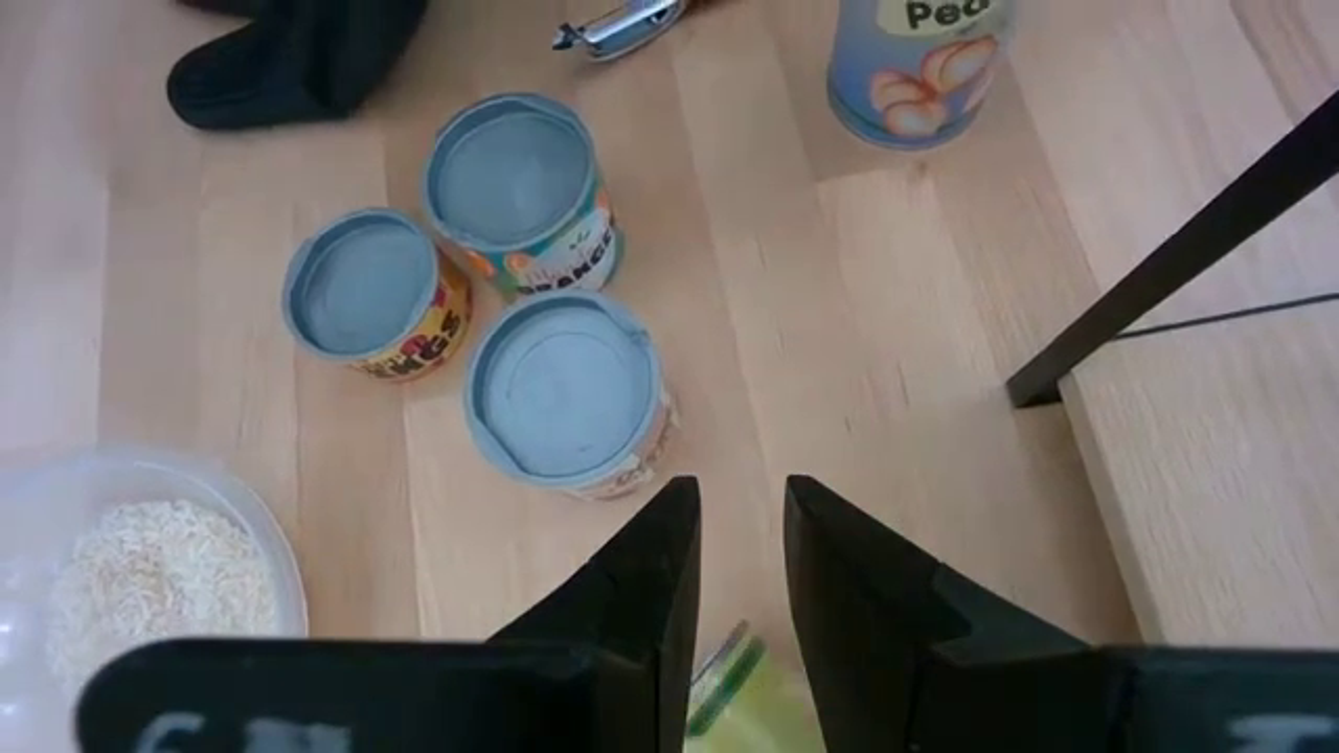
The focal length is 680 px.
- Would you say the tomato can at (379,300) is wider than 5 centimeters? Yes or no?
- Yes.
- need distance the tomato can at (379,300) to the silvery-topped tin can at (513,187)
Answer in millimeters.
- 72 millimeters.
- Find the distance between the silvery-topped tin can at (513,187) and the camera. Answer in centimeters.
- 24.5 centimeters.
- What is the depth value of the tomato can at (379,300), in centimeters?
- 26.5 centimeters.
